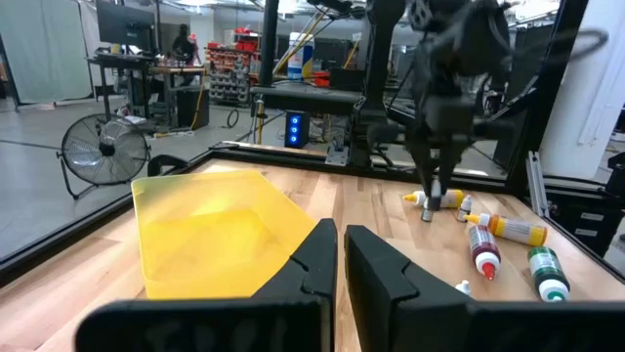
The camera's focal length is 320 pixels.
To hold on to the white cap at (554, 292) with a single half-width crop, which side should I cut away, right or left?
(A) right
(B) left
(B)

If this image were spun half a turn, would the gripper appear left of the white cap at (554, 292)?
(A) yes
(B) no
(B)

